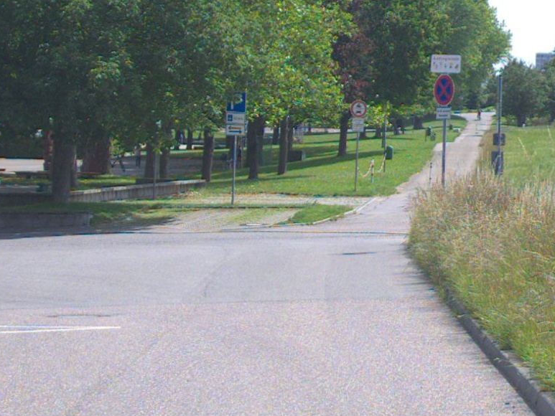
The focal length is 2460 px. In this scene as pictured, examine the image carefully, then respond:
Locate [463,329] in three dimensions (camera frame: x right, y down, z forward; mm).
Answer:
(1839, 1199, 24302)

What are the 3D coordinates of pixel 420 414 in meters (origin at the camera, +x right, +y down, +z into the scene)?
(0.92, 1.32, 15.76)

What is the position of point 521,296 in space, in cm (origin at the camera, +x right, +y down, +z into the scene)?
(209, 76, 2107)

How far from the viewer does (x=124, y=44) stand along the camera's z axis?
219 ft

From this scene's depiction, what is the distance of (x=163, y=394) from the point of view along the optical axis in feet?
55.4

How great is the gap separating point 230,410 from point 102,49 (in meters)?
49.6

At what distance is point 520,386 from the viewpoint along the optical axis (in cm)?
1780

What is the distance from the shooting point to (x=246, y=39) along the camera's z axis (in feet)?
219

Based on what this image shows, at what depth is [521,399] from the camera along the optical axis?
54.9 ft

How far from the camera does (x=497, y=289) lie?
25.1 meters

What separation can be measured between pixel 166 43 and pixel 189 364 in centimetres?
4737

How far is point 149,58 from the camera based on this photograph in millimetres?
65361

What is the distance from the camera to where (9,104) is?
217 feet

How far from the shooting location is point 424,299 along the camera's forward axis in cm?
2958
